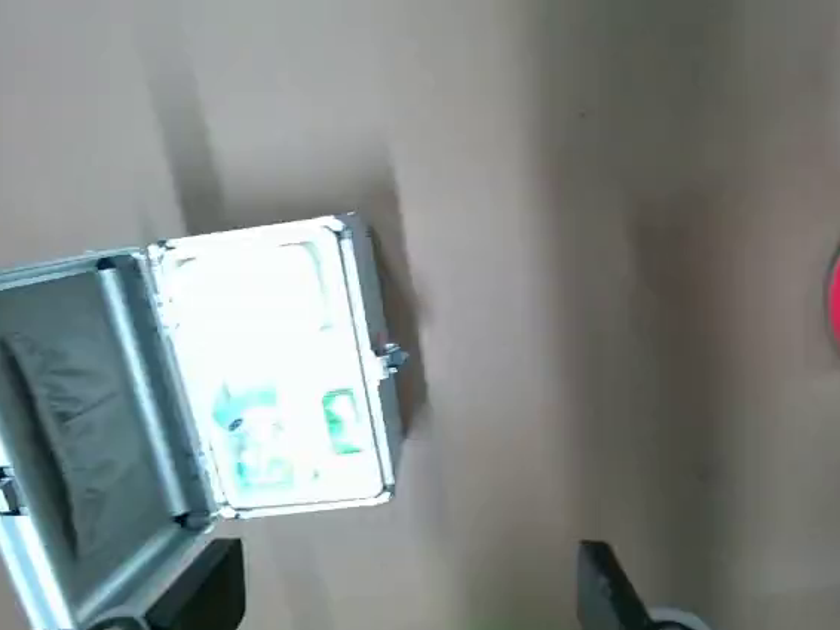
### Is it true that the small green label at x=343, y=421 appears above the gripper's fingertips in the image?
yes

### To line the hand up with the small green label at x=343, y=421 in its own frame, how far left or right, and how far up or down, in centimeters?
8.9 centimeters to the left, then 4.7 centimeters down

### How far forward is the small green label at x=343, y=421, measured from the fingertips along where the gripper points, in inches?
approx. 14.0 inches

